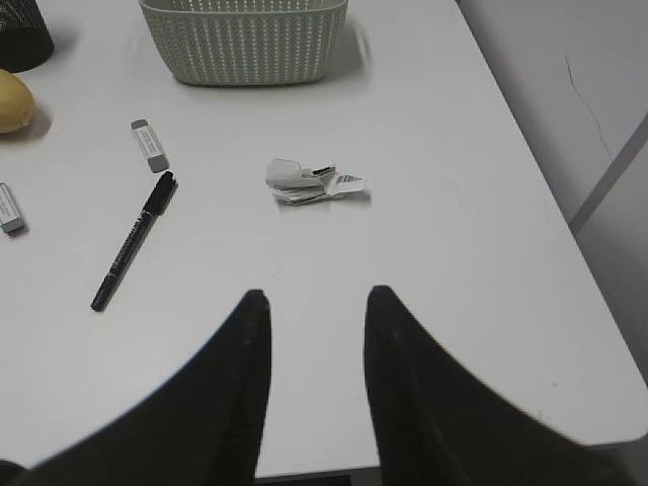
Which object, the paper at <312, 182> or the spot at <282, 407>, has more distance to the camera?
The paper at <312, 182>
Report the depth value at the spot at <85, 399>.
31.6 cm
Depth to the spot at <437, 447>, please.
6.2 cm
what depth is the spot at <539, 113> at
49.6 cm
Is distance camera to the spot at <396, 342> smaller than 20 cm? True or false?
True
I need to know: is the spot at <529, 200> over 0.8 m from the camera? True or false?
False
